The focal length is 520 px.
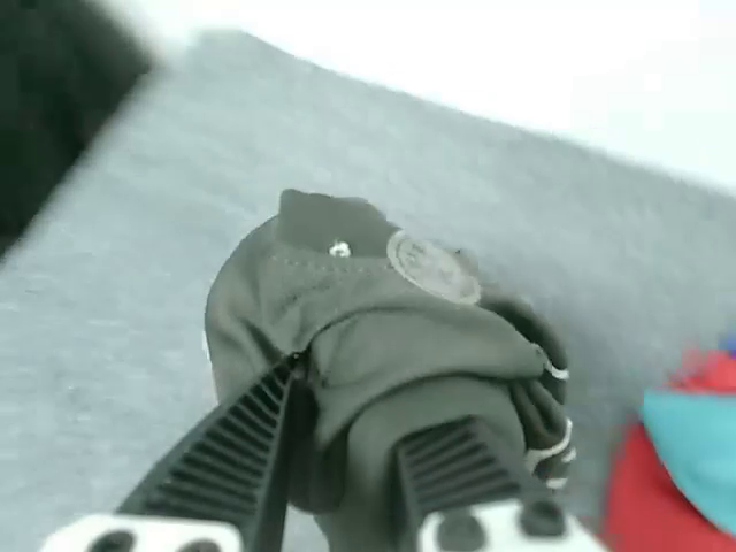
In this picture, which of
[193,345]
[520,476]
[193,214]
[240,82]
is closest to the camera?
[520,476]

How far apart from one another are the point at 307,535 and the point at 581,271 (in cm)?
26.8

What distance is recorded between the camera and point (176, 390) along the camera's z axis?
372 millimetres

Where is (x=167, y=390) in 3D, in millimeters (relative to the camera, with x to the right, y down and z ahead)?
(-143, 81, 373)

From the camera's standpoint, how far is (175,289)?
0.407 metres

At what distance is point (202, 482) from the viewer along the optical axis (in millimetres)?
86

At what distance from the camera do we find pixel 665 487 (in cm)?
32.1

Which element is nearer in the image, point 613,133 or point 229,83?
point 613,133

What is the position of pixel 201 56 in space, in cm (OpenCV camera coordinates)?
(-16.1, -21.6, 51.0)

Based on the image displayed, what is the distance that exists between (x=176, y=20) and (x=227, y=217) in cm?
25.1

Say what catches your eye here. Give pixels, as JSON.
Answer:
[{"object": "black shirt", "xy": [380, 312]}]

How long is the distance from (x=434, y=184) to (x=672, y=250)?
0.189m

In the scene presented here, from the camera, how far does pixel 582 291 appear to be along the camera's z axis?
0.388 m

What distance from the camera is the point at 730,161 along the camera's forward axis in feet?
1.351

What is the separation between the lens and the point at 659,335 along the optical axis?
14.63 inches

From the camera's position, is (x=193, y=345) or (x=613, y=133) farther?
(x=613, y=133)

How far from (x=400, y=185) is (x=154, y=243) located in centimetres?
20.8

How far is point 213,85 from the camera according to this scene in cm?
49.3
